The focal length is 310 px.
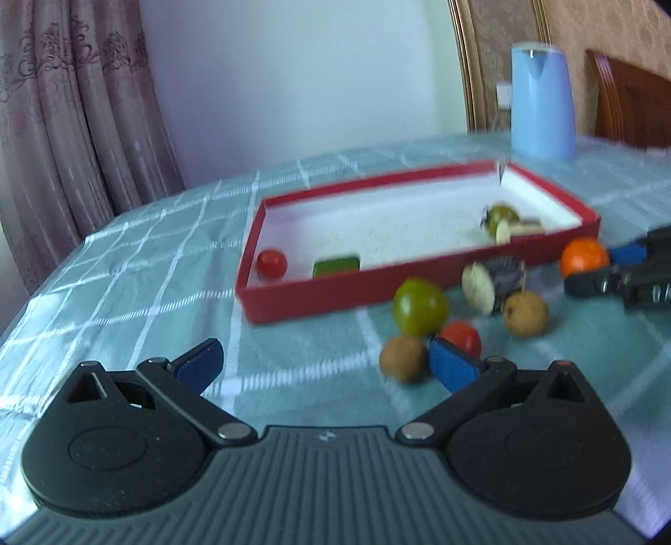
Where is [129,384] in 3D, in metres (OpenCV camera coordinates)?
(-0.062, 0.038, 0.079)

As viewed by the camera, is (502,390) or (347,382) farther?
(347,382)

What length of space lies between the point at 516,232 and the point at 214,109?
125.4cm

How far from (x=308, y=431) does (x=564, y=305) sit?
200 millimetres

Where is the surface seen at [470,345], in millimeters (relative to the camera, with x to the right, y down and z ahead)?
(74, 41, 144)

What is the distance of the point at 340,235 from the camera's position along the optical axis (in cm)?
31.4

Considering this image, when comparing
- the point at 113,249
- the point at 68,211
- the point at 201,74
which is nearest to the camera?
the point at 113,249

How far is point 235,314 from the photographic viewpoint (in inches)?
9.22

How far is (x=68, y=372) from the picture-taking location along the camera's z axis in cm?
18.9

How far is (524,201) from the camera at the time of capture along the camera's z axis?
316mm

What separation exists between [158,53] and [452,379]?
150.0 centimetres

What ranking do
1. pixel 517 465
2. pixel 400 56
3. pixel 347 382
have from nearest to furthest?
pixel 517 465 → pixel 347 382 → pixel 400 56

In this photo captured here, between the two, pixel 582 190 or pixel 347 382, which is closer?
pixel 347 382

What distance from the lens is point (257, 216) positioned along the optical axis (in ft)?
1.049

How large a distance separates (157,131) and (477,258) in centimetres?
138.8

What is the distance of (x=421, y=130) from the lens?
1103mm

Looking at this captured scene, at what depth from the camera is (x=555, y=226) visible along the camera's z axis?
0.259 meters

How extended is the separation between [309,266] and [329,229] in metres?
0.071

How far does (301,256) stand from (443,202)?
181mm

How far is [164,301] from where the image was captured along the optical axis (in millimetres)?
269

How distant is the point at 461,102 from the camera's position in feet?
3.320

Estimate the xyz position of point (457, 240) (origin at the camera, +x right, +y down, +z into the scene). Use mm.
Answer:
(120, -23, 269)

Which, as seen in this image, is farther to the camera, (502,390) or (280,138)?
(280,138)
